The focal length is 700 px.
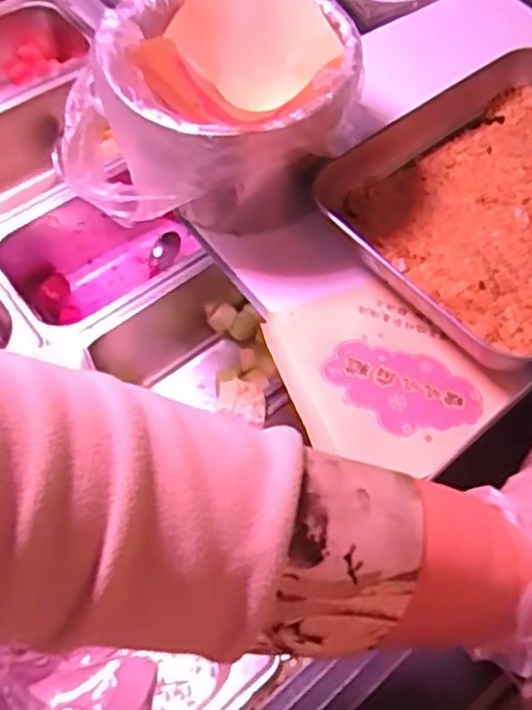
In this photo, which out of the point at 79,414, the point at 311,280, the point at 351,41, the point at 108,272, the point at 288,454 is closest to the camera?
the point at 79,414

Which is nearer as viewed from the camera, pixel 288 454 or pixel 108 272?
pixel 288 454

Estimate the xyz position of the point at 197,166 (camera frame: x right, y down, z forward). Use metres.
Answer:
(-0.040, -0.112, 0.415)

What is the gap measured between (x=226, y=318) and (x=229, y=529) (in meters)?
0.51

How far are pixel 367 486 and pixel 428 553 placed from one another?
3.1cm

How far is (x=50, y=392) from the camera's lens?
9.06 inches

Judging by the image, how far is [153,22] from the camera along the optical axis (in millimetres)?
476

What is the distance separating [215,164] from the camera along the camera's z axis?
41.3cm

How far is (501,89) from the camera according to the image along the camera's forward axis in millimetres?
534

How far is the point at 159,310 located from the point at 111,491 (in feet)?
1.79

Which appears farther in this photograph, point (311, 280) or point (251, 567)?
point (311, 280)

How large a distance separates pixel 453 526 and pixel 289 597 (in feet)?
0.21

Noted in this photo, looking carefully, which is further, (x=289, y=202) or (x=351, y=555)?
(x=289, y=202)

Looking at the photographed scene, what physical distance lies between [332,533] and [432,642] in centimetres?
6.8

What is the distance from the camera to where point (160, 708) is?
0.58 m

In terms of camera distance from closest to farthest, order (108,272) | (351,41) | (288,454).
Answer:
(288,454), (351,41), (108,272)

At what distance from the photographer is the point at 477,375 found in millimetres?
430

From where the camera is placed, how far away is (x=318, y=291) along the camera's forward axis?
0.47 metres

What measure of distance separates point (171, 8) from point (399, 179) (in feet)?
0.65

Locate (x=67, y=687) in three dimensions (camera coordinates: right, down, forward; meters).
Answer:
(-0.152, 0.258, 0.594)

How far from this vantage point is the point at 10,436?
21.8cm

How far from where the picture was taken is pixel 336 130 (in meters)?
0.45

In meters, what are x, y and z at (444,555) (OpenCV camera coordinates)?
(0.063, 0.071, 0.250)
